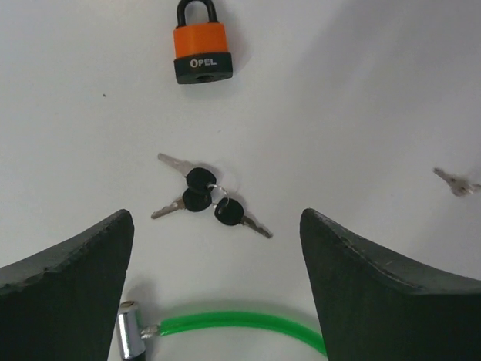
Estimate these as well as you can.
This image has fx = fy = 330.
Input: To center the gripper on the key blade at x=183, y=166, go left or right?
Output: left
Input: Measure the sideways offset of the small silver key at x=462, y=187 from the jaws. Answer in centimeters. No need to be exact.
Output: right: 21 centimeters
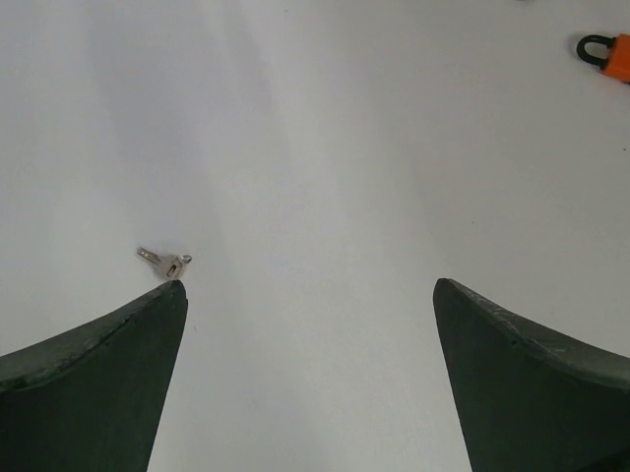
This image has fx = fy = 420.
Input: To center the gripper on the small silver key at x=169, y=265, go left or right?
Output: left
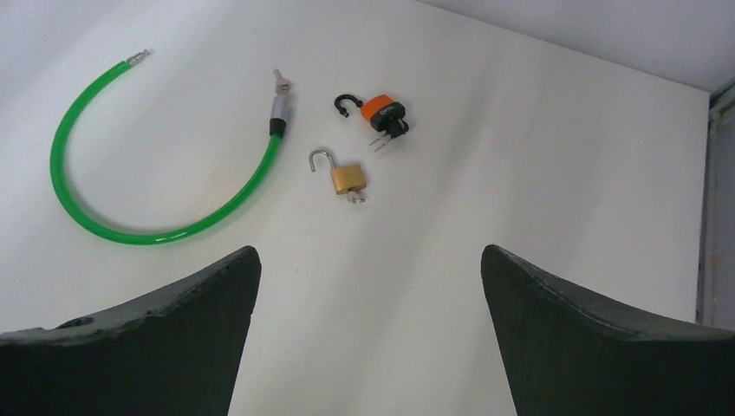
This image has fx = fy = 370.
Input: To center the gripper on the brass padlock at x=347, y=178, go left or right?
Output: left
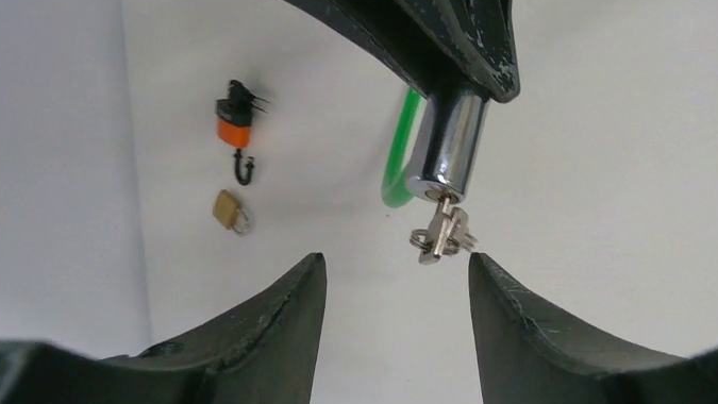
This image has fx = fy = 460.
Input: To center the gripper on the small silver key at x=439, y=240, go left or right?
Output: right
